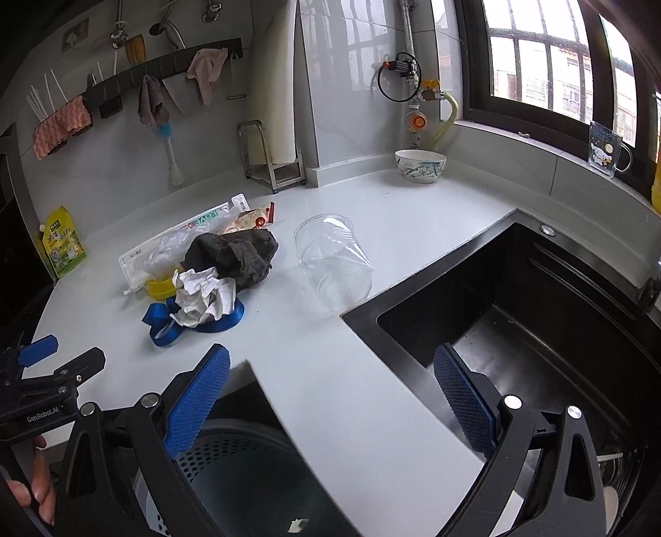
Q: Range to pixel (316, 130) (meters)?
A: About 0.453 meters.
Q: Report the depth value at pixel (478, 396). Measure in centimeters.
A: Maybe 7.1 centimeters.
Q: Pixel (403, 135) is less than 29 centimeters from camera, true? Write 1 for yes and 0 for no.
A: 0
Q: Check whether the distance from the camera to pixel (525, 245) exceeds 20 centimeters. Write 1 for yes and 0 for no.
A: 1
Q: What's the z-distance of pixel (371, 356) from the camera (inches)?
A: 7.9 inches or so.
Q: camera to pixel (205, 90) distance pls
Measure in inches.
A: The camera is 16.3 inches from pixel (205, 90).
